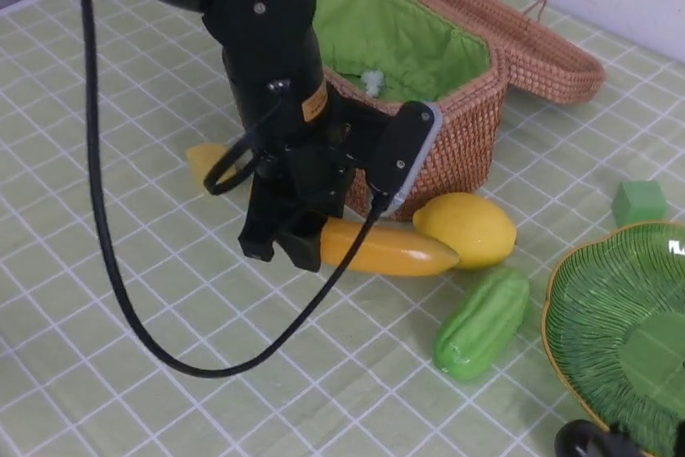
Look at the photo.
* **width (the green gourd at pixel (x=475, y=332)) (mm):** 47
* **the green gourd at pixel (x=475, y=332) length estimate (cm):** 10.5
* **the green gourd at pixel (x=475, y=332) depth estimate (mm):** 570
